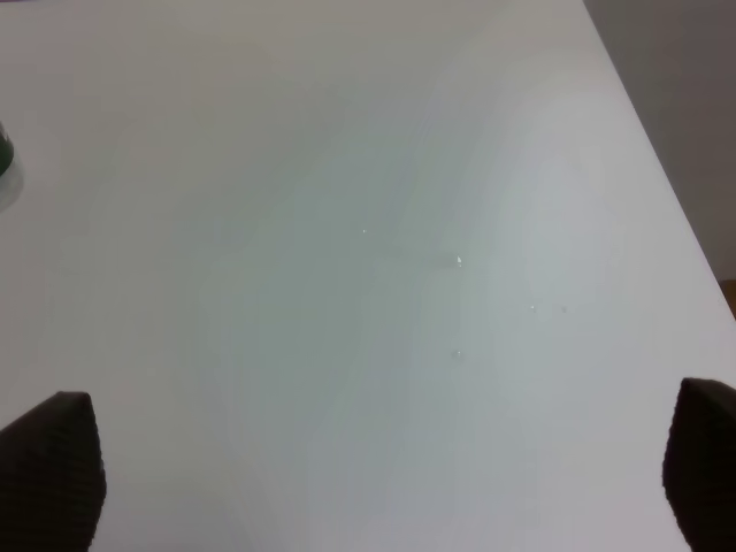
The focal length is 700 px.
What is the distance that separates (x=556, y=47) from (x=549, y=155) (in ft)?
0.448

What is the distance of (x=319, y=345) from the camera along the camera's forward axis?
0.382 meters

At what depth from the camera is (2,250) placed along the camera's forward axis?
0.409 metres

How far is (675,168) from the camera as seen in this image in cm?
86.6

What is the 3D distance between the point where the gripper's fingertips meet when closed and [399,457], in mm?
232

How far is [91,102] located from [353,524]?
34.8 cm

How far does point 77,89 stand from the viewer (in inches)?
19.91

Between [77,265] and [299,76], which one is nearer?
[77,265]

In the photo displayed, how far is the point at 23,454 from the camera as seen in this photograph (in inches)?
3.64

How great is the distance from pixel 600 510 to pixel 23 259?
33.8 centimetres

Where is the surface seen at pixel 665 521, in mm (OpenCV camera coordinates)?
(139, 116, 334)

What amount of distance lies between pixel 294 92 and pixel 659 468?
350 mm

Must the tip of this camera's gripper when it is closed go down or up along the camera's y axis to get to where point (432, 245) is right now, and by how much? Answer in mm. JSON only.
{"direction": "up", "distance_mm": 49}

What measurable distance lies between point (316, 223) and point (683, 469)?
0.338 m

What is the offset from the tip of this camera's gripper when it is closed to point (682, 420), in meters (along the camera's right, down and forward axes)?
(0.050, -0.006, -0.002)

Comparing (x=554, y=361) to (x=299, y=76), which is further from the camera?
(x=299, y=76)

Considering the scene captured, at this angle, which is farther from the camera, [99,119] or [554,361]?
[99,119]

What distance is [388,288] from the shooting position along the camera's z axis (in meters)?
0.411

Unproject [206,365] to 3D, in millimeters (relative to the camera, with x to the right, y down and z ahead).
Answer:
(-86, 47, 370)

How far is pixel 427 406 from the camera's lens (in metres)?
0.363

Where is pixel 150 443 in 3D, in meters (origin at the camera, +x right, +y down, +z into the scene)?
(-0.106, 0.080, 0.341)

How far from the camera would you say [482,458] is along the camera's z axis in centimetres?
34.7

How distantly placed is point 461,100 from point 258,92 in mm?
152

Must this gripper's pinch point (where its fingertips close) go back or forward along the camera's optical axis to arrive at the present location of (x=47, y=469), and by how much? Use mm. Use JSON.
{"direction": "back", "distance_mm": 22}

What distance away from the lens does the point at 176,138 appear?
18.91 inches
